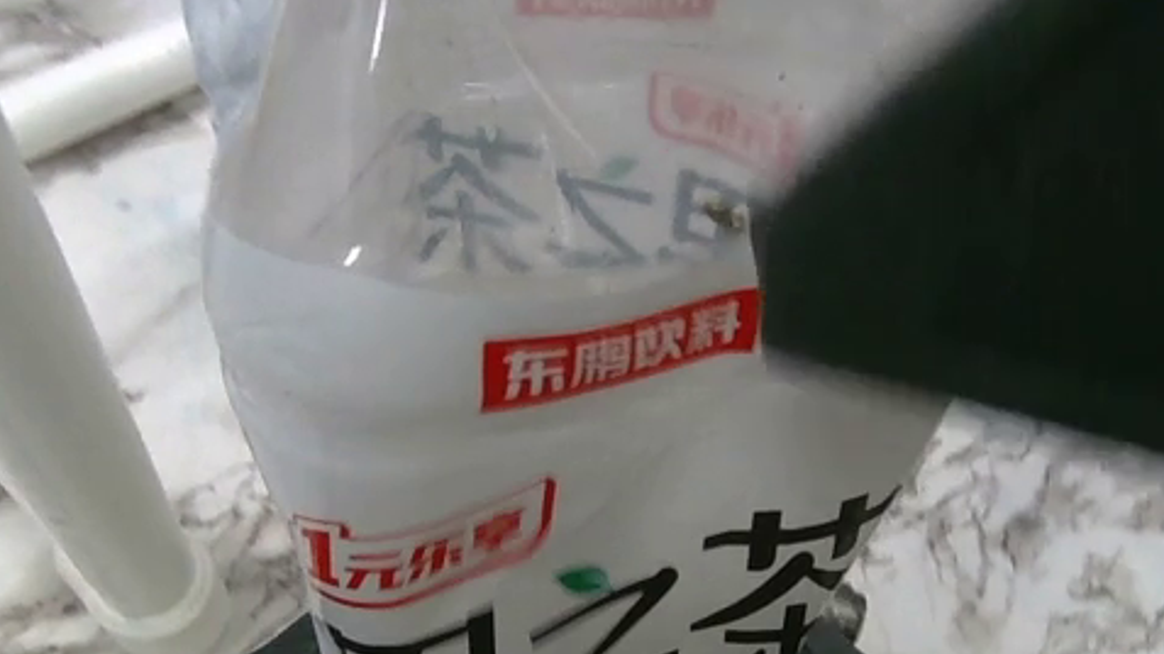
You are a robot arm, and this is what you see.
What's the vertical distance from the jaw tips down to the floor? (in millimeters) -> 177 mm.
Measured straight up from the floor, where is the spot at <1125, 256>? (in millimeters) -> 284 mm.
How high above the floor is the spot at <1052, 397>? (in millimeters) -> 276 mm.
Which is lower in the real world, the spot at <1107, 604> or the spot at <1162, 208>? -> The spot at <1107, 604>.
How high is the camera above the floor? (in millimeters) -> 318 mm.
